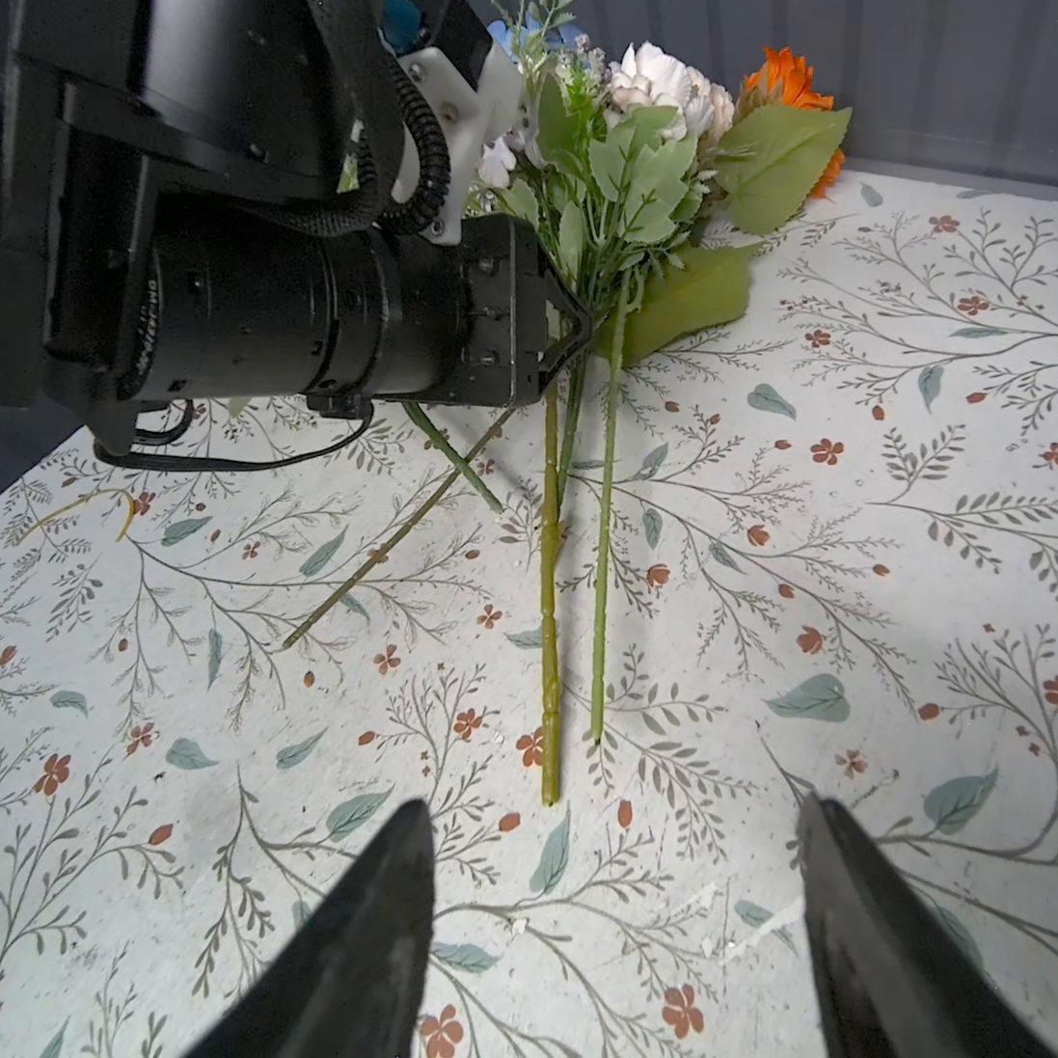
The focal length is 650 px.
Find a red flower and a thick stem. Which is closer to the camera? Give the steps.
Red flower: pixel (678, 999), depth ≈ 22.7 cm
Thick stem: pixel (608, 485), depth ≈ 33.6 cm
Depths: 22.7 < 33.6
Closer to the camera: red flower
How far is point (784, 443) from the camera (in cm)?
35.5
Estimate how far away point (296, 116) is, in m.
0.159
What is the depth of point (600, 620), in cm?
29.9
